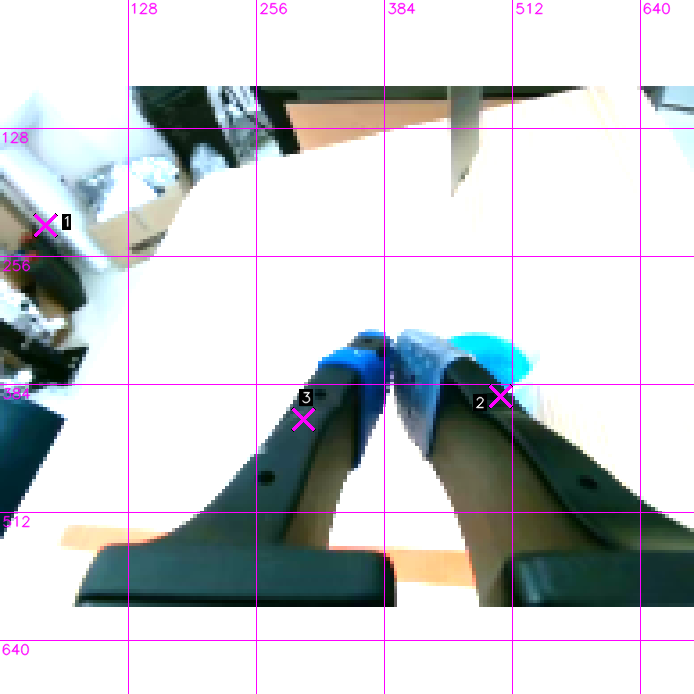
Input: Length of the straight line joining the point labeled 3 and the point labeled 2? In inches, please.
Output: 1.5
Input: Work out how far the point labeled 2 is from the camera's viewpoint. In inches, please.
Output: 3.3
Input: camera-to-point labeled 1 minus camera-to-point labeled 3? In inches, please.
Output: 74.5
